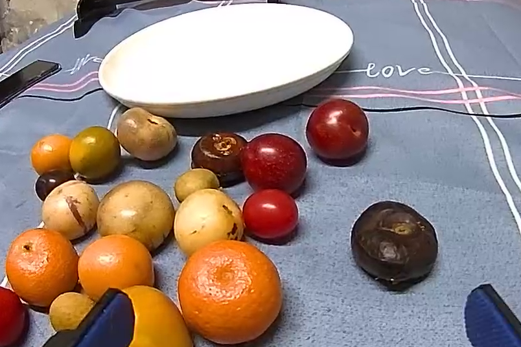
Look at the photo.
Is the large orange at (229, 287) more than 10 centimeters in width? no
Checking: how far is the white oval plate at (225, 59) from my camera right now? approx. 40.4 centimeters
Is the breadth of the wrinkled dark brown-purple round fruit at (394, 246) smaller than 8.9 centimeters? yes
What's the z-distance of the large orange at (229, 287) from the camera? approx. 15.3 centimeters
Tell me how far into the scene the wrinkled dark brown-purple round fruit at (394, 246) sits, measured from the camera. approx. 18.2 centimeters
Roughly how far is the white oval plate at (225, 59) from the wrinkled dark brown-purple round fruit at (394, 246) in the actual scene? approx. 29.9 centimeters
